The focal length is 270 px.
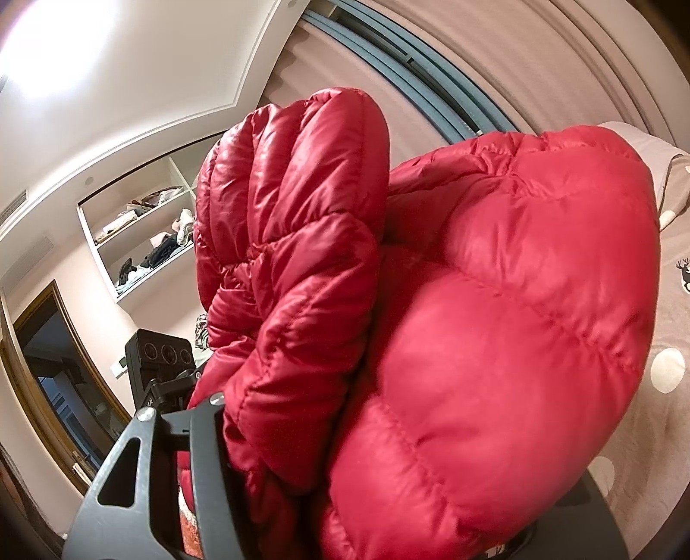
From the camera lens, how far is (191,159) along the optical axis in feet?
5.78

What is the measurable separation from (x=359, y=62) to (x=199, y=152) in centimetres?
150.8

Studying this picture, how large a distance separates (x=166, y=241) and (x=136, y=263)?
30.7 centimetres

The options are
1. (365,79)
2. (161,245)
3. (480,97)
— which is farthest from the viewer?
(161,245)

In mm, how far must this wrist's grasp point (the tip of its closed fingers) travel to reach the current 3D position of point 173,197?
1935

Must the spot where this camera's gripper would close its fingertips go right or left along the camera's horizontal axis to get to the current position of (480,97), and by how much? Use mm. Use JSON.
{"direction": "right", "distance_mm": 630}

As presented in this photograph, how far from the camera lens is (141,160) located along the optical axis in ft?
4.45

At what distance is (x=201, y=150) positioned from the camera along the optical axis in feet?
5.97

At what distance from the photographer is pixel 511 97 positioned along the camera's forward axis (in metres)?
0.81

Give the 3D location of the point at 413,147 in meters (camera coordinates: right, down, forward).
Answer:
(0.377, -0.761, 1.320)

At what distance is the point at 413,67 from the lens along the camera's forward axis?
3.379ft

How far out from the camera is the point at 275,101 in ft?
5.36

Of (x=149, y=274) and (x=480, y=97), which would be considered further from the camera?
(x=149, y=274)

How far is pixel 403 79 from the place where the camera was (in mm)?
1066

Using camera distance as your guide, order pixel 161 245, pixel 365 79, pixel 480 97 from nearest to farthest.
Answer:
pixel 480 97 → pixel 365 79 → pixel 161 245

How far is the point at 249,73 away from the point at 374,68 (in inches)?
40.07

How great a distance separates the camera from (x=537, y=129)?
822mm

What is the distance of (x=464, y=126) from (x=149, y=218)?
199.3 centimetres

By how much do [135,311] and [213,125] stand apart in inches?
61.34

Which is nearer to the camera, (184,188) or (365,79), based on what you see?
(365,79)

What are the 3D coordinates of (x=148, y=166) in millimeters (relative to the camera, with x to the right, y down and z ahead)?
(-1541, -896, 1480)

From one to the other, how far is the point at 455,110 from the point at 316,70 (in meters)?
0.93

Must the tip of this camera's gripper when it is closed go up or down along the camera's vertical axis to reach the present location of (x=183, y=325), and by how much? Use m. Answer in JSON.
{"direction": "down", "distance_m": 0.256}

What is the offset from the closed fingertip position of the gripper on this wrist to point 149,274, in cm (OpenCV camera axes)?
(-119.5, -8.0, 114.7)

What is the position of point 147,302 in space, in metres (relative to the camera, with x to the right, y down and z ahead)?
(-1.344, 0.141, 1.413)

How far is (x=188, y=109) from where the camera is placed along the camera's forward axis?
1.37m

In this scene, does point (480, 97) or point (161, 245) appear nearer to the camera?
point (480, 97)
